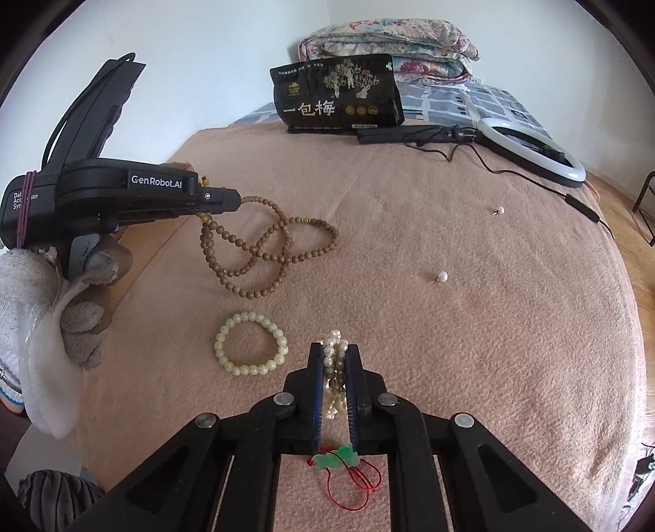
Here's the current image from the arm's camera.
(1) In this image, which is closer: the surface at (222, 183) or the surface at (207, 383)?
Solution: surface at (207, 383)
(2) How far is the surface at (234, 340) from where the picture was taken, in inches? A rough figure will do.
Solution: 8
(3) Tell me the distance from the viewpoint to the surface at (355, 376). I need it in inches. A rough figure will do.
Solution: 4
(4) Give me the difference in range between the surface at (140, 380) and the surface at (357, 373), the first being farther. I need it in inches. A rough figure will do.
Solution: 3
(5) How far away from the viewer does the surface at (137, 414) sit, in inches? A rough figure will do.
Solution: 6
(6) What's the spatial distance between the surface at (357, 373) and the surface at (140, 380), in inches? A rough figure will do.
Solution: 9
